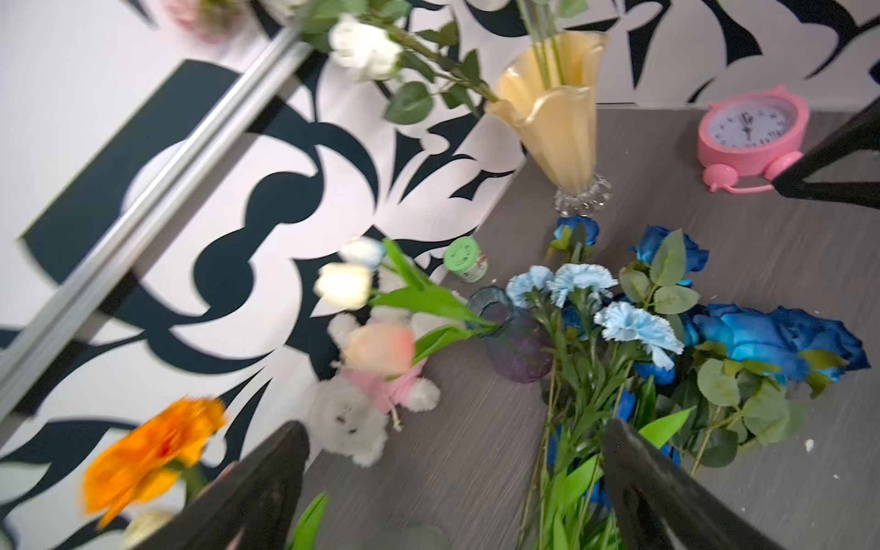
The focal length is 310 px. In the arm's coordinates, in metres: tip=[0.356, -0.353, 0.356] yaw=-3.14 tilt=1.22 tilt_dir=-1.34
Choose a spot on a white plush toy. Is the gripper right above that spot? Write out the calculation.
White plush toy: pixel (352, 419)
Spot straight below the gripper: (619, 505)
Offset right in the image ≈ -0.322 m
Offset up in the image ≈ 0.103 m
Image right, in the arm's axes = (cos(yaw), sin(yaw)) = (cos(-3.14), sin(-3.14)) = (-1.000, -0.002)
Image up, in the arm's axes = (-sin(yaw), cos(yaw)) = (0.002, -1.000)
Move = offset right × image right + offset up × image up = -0.322 × (-1.000, -0.002) + 0.103 × (0.002, -1.000) = (0.322, -0.102) m
Target = tip + move = (0.356, -0.353) + (0.322, -0.102) = (0.678, -0.455) m
Distance to move = √(0.322² + (-0.102)²) = 0.338 m
Lined up (within 0.02 m)? 0.338 ≥ 0.02, so no
